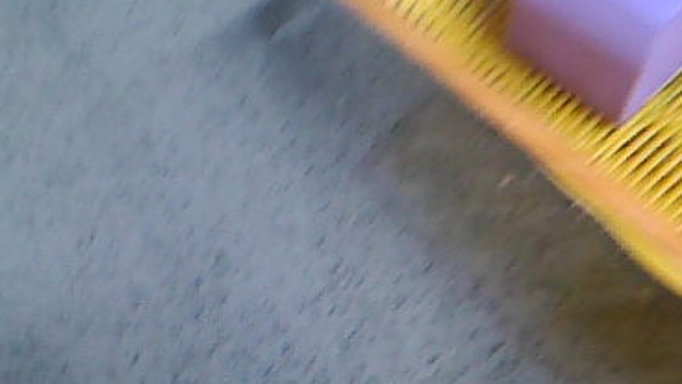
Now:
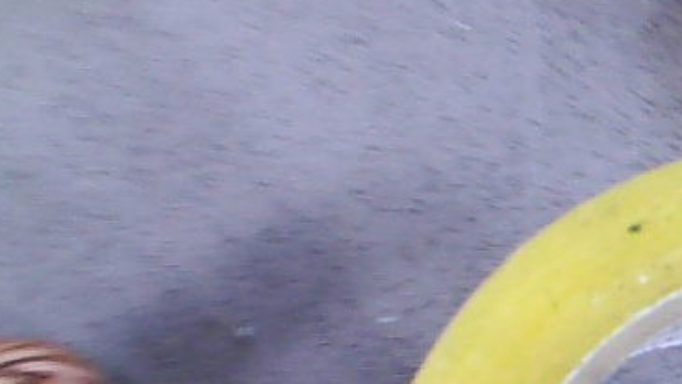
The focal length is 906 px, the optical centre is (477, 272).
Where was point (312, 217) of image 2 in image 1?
[10, 348]
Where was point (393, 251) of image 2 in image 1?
[93, 372]
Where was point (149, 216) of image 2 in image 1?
out of view
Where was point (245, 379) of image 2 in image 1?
out of view
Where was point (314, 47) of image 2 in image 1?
[20, 189]
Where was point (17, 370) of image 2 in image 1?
out of view
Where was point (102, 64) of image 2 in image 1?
out of view
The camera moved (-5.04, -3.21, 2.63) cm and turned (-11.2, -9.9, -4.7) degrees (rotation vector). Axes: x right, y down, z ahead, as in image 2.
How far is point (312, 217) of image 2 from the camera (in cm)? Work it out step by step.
In image 1: (10, 348)
Lens distortion: small
Corrected for the turn = (10, 348) rotated by (11.2, 9.9, 4.7) degrees = (194, 141)
Shift in x = 194 - 312 = -118 px
Pixels from centre = 194 - 477 = -283 px
Depth = (focal length * move right - pixels from centre * move ahead) / shift = (906 * (-5.04) - (-283) * 2.63) / (-118) = (-4566.24 - (-744.29)) / (-118) = -3821.95 / (-118) = 32.4 cm
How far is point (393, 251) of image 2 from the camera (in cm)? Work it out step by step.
In image 1: (93, 372)
Lens distortion: small
Corrected for the turn = (93, 372) rotated by (11.2, 9.9, 4.7) degrees = (267, 170)
Shift in x = 267 - 393 = -126 px
Pixels from centre = 267 - 477 = -210 px
Depth = (focal length * move right - pixels from centre * move ahead) / shift = (906 * (-5.04) - (-210) * 2.63) / (-126) = (-4566.24 - (-552.3)) / (-126) = -4013.94 / (-126) = 31.9 cm
